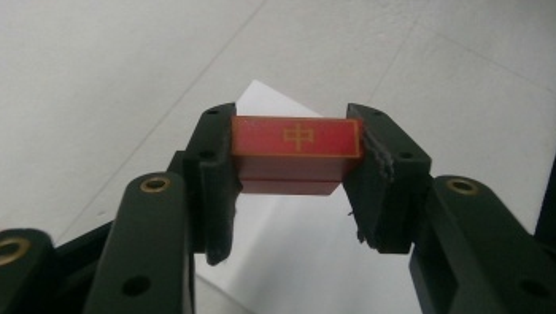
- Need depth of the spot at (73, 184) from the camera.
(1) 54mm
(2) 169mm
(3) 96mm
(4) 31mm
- 2
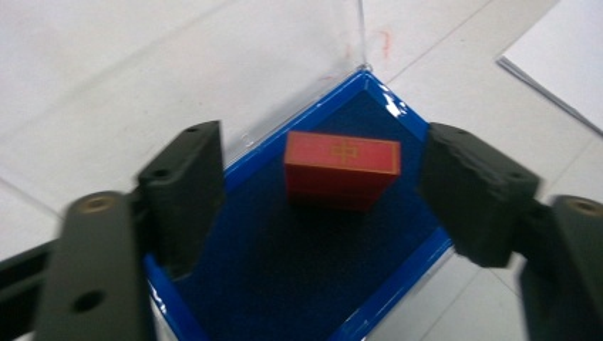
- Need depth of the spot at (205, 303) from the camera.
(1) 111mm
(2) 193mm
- 1
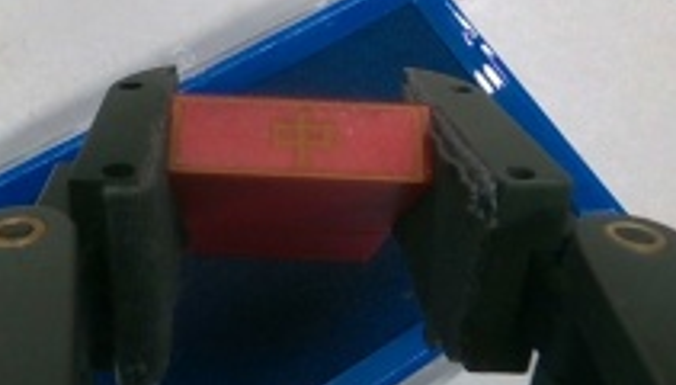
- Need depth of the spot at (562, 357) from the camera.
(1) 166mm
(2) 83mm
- 2
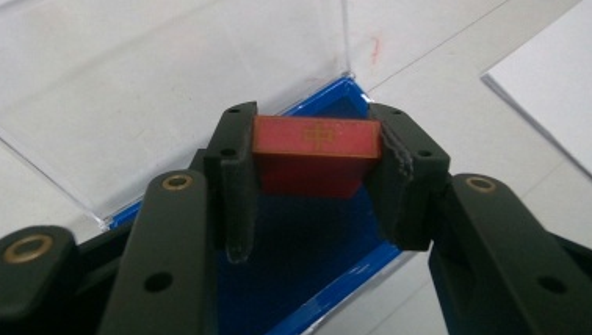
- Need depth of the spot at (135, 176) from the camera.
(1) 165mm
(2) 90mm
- 1
